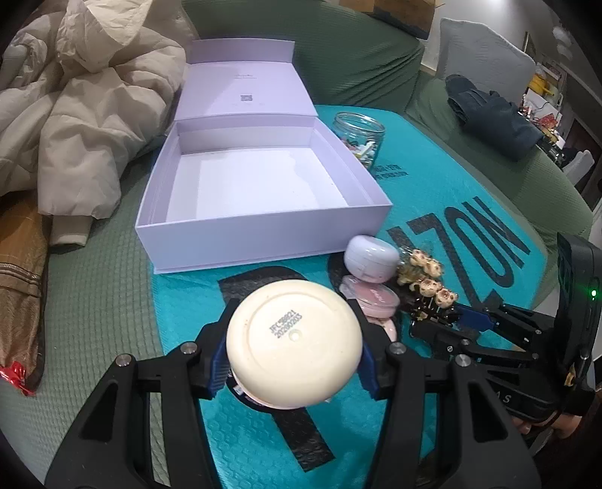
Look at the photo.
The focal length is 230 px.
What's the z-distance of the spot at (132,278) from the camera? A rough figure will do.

That's 0.18 m.

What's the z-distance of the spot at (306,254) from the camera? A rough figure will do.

That's 0.22 m.

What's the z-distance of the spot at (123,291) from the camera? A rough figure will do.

That's 0.17 m.

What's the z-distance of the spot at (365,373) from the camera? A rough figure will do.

That's 0.07 m.

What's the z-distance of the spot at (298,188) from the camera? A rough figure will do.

That's 0.29 m.

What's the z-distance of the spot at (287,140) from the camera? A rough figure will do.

That's 0.35 m.

